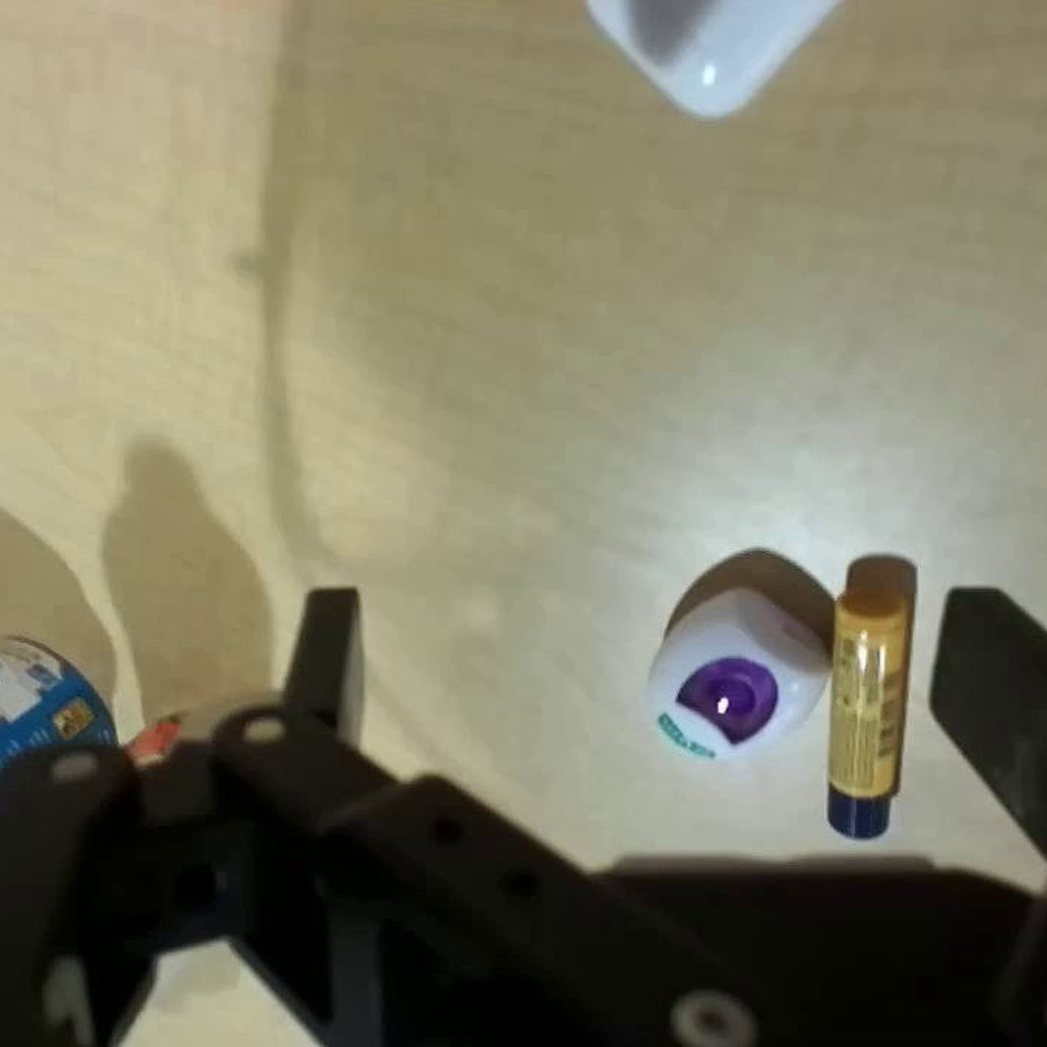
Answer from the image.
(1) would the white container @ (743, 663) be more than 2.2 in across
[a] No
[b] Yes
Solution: a
